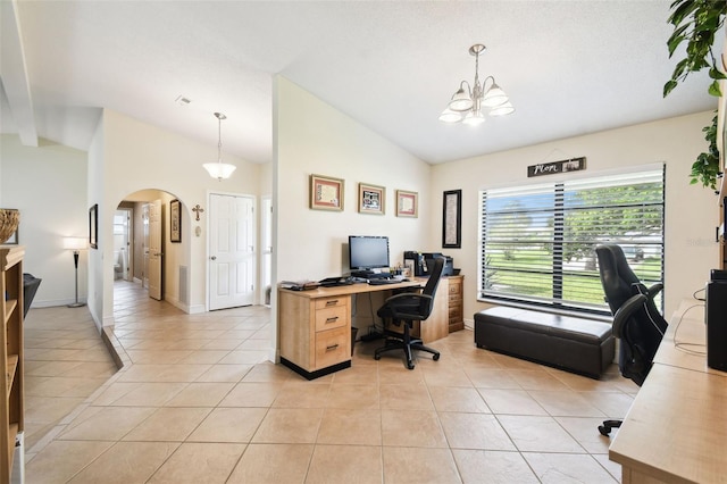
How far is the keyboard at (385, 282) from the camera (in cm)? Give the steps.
Endpoints: (368, 282), (401, 282)
Physical size ≈ 36.1 cm
Apparent size = 401 - 368 = 33 px
Focal length ≈ 310 px
Distance = focal length × physical size / apparent size = 310 × 36.1 / 33 = 339.1 cm
